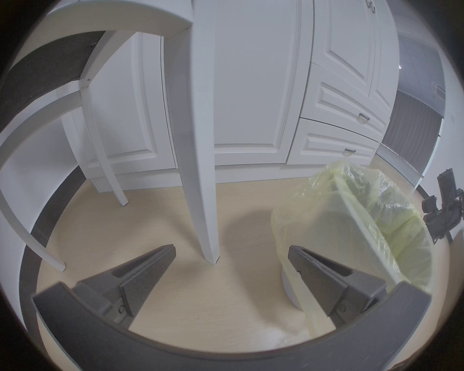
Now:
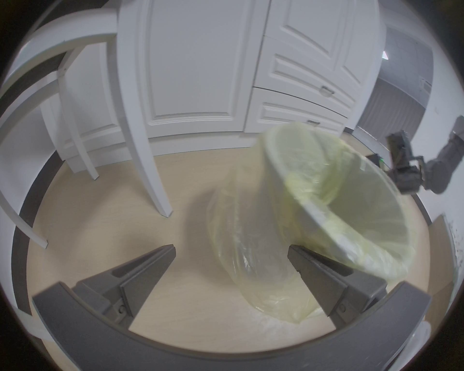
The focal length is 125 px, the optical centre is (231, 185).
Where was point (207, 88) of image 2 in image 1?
[255, 118]
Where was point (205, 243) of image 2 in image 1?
[257, 293]
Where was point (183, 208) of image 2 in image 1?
[230, 252]
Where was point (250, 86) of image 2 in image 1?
[297, 117]
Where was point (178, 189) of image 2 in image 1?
[222, 228]
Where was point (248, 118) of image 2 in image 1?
[292, 150]
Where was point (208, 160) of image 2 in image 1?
[250, 194]
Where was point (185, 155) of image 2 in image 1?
[224, 187]
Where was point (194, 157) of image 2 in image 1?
[234, 189]
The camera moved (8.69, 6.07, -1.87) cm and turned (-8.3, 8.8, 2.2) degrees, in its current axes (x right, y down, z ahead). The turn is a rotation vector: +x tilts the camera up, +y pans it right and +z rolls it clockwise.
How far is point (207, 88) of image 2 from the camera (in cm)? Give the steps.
Match in image 1: (255, 118)
Lens distortion: too large to triangulate
Depth by eye ~ 32.9 cm
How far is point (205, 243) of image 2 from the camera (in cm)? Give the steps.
Match in image 1: (257, 293)
Lens distortion: too large to triangulate
Depth by eye ~ 26.5 cm
